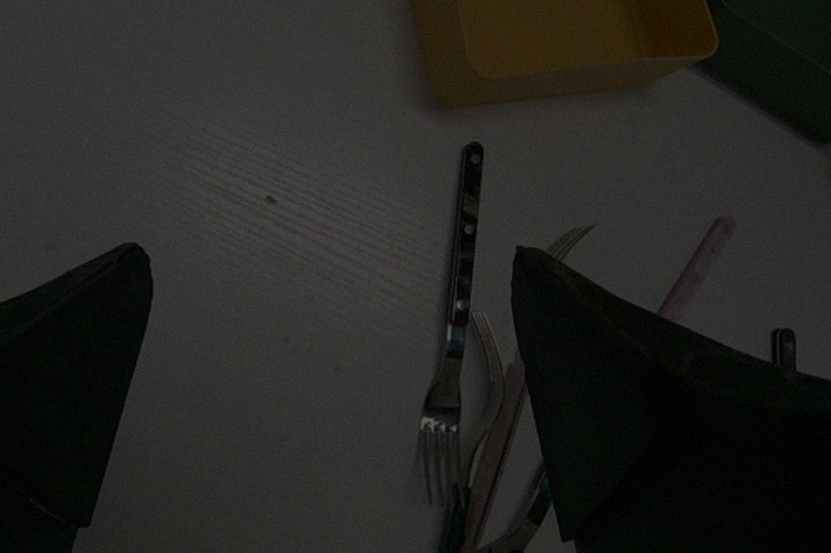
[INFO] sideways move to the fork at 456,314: right by 7 centimeters
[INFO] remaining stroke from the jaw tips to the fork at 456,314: 11 centimeters
